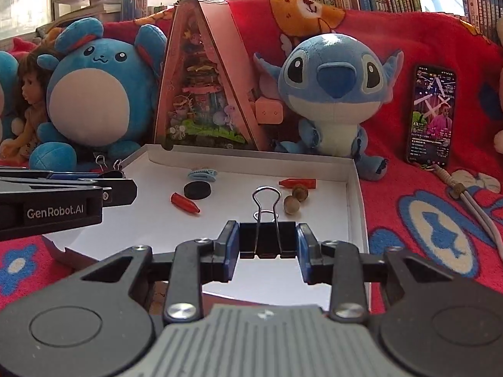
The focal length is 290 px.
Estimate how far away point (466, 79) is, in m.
0.385
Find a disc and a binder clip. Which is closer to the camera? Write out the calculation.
Disc: pixel (197, 189), depth ≈ 34.0 cm
Binder clip: pixel (267, 235), depth ≈ 13.9 cm
Depths: 13.9 < 34.0
Answer: binder clip
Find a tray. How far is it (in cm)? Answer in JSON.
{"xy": [357, 198], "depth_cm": 28.1}
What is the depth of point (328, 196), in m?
0.336
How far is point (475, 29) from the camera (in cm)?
34.3
